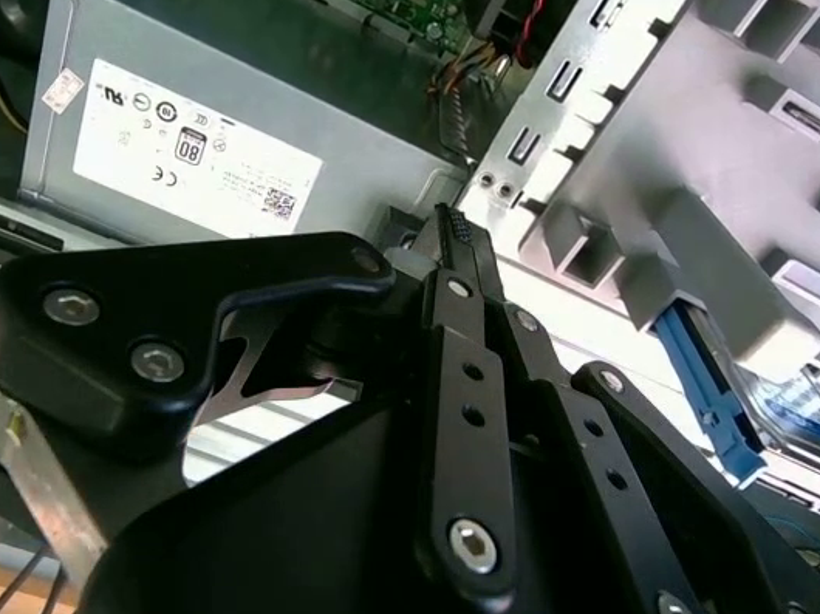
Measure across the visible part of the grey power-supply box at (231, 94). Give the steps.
Physical size: about 14.9 cm
Endpoints: (34, 101), (426, 89)
Size in the image = sqrt((426 - 34)^2 + (101 - 89)^2) = 392 px
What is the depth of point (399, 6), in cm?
30.7
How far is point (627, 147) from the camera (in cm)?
35.3
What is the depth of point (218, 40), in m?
0.20
